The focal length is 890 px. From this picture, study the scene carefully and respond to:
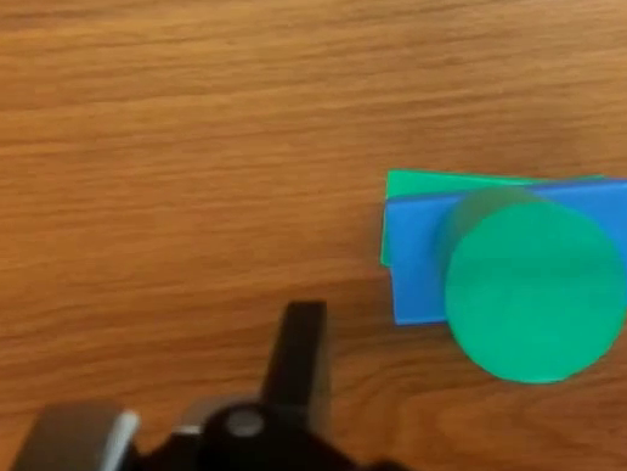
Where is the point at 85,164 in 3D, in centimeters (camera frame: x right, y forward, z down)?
(-8.0, 32.9, -2.5)

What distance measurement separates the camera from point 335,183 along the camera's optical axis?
1.041 ft

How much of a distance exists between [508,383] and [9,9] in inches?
8.68

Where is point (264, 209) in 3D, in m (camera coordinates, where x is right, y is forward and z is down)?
(-0.017, 0.322, -0.009)

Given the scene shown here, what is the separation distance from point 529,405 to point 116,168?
0.17 metres

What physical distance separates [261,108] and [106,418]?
21.5 cm

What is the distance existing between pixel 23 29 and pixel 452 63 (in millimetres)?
151

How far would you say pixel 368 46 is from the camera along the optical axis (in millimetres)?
312

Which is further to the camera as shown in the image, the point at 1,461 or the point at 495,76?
the point at 1,461

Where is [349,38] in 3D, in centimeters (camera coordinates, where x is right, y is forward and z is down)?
(1.3, 31.3, -6.9)

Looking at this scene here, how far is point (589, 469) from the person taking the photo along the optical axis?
1.027 ft

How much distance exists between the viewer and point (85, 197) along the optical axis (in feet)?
1.08

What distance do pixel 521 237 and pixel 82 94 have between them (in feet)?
0.74

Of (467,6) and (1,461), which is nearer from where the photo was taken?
(467,6)

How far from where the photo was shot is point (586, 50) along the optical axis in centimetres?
30.2

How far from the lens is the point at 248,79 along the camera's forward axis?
0.32m

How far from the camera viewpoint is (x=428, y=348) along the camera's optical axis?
31.7 cm

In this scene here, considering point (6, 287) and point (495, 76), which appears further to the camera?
point (6, 287)

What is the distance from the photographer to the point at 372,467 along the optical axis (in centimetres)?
9.8

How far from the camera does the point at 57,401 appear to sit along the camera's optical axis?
13.30 inches

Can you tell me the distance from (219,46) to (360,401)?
135mm
